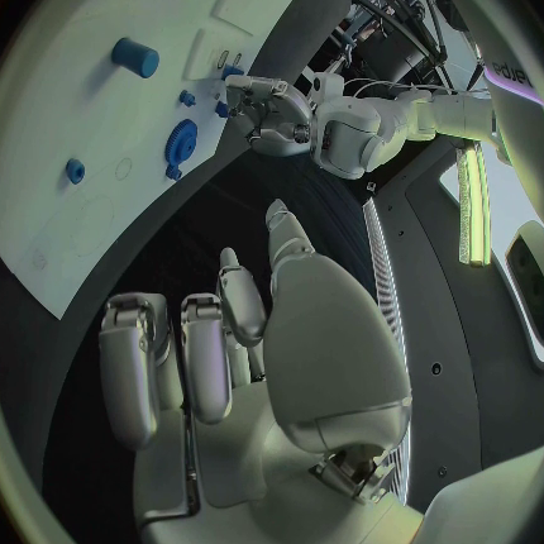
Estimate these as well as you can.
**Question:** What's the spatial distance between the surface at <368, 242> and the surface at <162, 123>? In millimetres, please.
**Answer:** about 2586 mm

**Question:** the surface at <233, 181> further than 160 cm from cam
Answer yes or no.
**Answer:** no

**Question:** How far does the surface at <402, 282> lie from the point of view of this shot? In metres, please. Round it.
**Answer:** about 1.51 m

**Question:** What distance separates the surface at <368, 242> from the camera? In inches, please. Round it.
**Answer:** about 88 in

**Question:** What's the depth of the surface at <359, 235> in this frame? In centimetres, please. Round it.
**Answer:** about 203 cm

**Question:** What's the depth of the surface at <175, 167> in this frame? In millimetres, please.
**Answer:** about 230 mm

